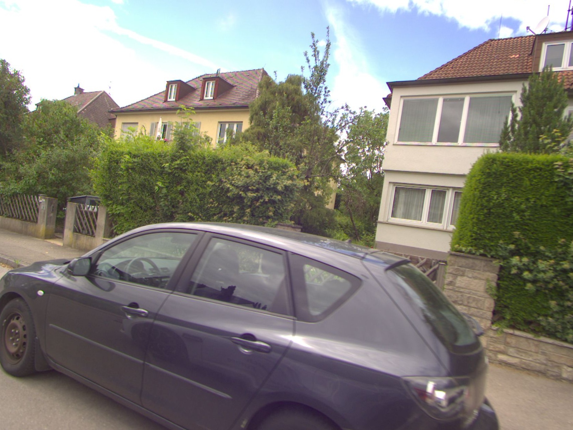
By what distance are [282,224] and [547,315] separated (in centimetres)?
377

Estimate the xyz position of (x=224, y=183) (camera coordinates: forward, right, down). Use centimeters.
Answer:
(665, -119, -57)

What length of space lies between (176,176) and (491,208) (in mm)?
5619

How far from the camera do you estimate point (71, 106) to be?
14415 millimetres

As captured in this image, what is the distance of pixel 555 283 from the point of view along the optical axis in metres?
4.34

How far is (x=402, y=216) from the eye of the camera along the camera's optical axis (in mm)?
13343

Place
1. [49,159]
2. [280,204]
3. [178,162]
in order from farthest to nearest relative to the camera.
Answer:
1. [49,159]
2. [178,162]
3. [280,204]

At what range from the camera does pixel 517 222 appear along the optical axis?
4482mm

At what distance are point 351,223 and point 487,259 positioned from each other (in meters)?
19.7

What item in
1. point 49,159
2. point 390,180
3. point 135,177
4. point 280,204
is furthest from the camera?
point 390,180

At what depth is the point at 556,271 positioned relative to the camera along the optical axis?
4330 mm

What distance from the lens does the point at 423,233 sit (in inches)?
498

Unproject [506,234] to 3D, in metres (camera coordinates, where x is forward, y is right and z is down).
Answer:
(4.56, 2.74, 0.23)

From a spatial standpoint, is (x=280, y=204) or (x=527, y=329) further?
(x=280, y=204)

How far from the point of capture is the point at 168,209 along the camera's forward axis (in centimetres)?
740

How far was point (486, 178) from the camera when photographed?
464 centimetres

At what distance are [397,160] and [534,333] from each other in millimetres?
9307

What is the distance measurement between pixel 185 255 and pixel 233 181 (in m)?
2.85

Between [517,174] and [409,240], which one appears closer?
[517,174]

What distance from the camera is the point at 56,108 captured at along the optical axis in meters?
12.2

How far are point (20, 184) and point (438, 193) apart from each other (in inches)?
547

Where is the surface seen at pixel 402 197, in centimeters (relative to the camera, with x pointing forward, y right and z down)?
(1339, 428, -62)

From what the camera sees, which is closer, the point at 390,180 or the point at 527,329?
the point at 527,329
